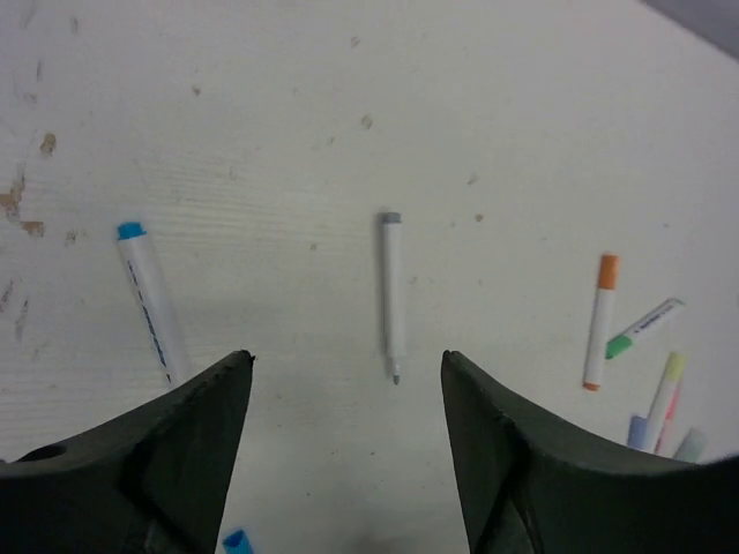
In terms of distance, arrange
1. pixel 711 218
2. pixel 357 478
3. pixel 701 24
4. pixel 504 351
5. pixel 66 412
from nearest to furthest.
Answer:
pixel 66 412 → pixel 357 478 → pixel 504 351 → pixel 701 24 → pixel 711 218

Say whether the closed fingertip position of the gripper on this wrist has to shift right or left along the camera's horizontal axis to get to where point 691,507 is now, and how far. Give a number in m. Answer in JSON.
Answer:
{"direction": "right", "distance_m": 0.039}

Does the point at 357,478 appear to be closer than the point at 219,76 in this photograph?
No

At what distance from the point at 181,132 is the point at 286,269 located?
9.0 cm

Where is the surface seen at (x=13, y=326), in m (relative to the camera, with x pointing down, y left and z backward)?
(0.021, 0.164, -0.201)

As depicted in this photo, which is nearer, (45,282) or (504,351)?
(45,282)

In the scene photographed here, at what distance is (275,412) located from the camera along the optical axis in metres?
0.266

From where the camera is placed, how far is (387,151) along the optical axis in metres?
0.283

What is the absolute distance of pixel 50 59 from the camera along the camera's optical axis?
197mm

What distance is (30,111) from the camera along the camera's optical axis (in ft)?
0.642

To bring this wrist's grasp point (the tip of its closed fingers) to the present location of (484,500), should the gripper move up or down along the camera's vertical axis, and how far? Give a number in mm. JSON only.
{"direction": "down", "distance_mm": 26}

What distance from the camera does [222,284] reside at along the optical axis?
243mm

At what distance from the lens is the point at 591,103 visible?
372 millimetres

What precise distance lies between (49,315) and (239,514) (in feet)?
0.496

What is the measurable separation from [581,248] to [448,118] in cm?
17.2

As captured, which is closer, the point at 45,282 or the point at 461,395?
the point at 461,395

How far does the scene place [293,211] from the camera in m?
0.259

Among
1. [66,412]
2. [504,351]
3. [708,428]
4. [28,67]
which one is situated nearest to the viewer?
[28,67]

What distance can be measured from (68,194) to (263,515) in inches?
8.12

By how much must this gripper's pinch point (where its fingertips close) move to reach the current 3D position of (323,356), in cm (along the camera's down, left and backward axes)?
(2.2, 2.4, -12.9)

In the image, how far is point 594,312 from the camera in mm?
403

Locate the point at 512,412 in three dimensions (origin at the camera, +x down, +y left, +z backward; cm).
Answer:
(2.7, -2.8, -9.1)

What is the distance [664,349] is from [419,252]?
33.1cm

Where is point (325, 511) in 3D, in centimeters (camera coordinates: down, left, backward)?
(15.0, 3.3, -29.0)

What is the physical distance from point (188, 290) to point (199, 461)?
148 mm

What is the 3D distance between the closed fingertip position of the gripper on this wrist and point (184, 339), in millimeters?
129

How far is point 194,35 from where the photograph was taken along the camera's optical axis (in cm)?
22.4
